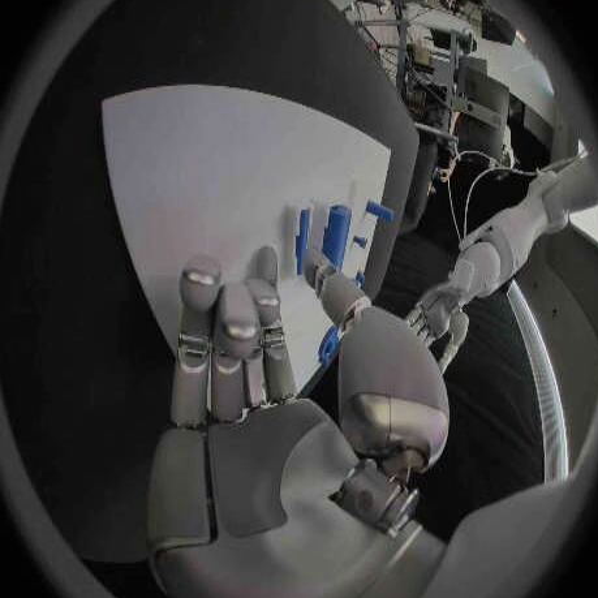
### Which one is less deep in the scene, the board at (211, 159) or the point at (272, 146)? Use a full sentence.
Checking the board at (211, 159) against the point at (272, 146), the one with less depth is the board at (211, 159).

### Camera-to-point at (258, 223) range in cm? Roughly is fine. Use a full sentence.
The range from the camera to the point at (258, 223) is 12 cm.

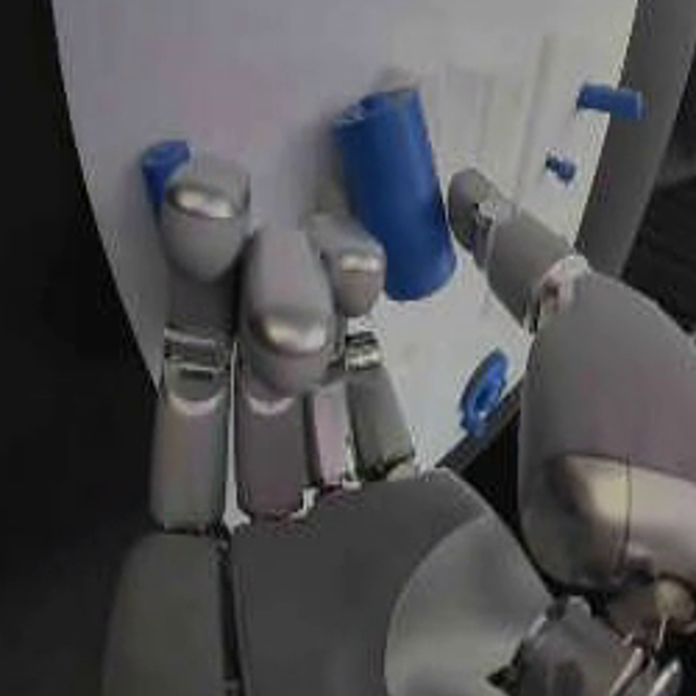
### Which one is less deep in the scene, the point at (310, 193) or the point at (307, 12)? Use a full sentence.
Checking the point at (310, 193) against the point at (307, 12), the one with less depth is the point at (307, 12).

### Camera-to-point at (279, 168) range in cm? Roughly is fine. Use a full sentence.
The range from the camera to the point at (279, 168) is 12 cm.

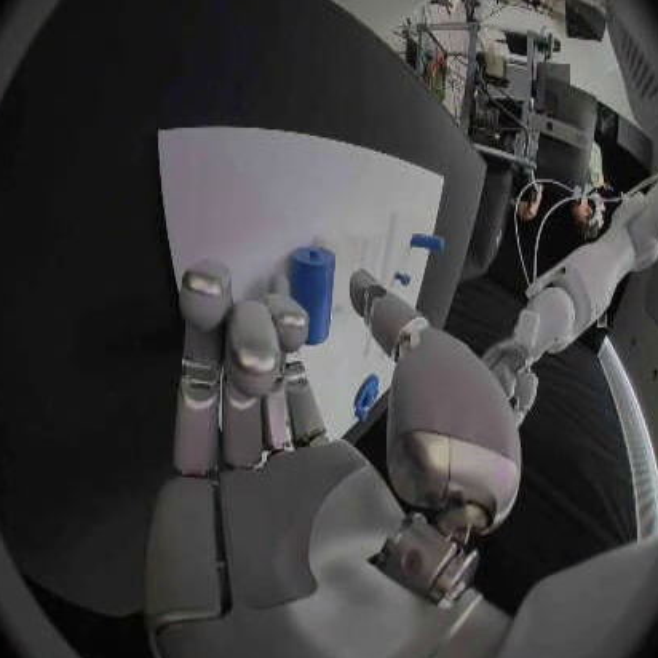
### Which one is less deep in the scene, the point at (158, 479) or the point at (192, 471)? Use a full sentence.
Checking the point at (158, 479) against the point at (192, 471), the one with less depth is the point at (192, 471).

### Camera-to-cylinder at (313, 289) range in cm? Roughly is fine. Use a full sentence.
The range from the camera to the cylinder at (313, 289) is 15 cm.

